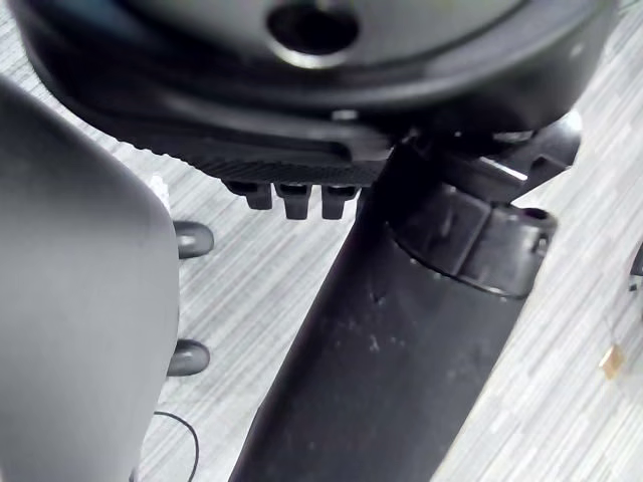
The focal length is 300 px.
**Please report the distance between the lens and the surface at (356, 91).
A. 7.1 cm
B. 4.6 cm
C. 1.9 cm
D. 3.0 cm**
B

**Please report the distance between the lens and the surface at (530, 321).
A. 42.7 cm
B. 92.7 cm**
B

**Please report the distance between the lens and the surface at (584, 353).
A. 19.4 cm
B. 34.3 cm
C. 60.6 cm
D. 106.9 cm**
D

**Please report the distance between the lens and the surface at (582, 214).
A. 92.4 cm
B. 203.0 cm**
A

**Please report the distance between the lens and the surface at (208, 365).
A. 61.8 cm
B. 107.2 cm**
A

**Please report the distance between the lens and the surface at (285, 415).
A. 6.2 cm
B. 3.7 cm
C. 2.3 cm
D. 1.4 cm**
A

